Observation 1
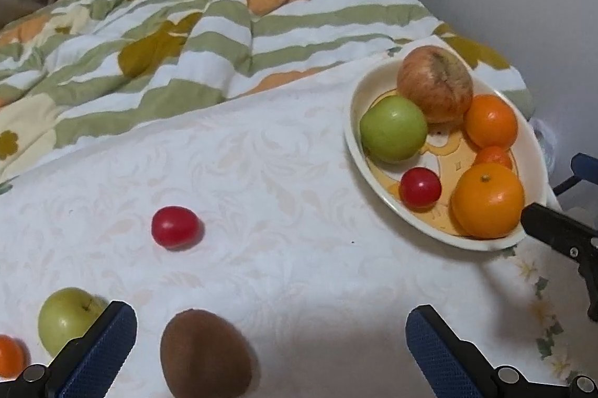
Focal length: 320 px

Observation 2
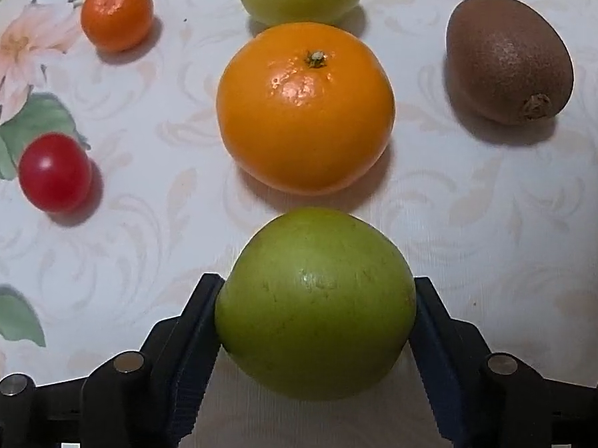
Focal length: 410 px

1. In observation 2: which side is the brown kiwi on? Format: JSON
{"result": "right"}
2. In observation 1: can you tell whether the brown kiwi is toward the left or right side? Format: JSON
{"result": "left"}
